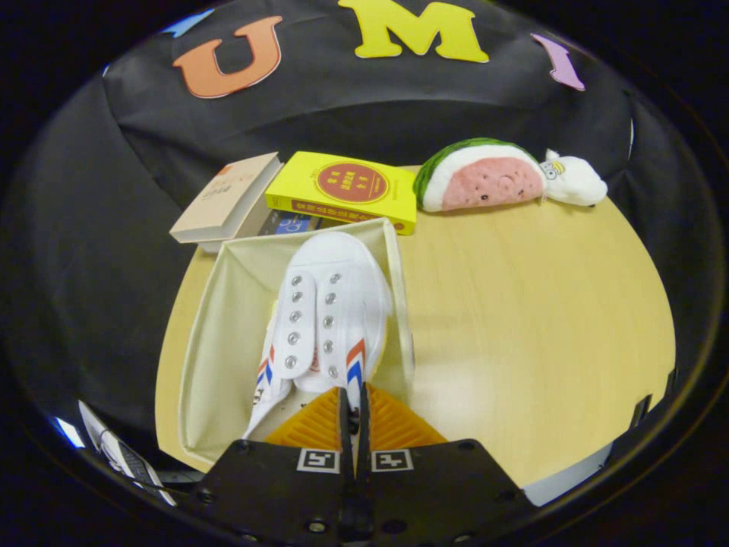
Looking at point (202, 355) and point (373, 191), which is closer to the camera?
point (202, 355)

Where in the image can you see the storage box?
(209, 342)

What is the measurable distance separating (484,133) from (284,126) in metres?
0.477

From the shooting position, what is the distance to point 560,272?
238mm

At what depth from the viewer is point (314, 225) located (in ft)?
1.053

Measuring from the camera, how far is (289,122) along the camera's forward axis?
0.439m

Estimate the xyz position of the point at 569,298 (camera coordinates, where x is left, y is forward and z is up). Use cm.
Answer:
(-24.6, 21.4, -3.2)

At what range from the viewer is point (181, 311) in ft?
1.036

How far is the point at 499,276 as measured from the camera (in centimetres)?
25.5

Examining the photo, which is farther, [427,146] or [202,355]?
[427,146]

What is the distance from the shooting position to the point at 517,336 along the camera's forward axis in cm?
20.5

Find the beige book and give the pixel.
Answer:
[229,199]

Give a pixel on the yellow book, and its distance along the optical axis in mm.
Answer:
(345, 189), 310 mm

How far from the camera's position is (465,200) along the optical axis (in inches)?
11.74

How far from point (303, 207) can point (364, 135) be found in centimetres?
32.9

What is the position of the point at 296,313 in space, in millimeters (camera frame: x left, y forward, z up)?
(42, 145, -28)

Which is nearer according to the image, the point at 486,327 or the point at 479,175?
the point at 486,327

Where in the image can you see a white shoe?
(331,311)

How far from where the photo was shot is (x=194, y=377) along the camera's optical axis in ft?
0.470

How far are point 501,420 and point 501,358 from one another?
0.071m

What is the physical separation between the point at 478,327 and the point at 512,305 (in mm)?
50
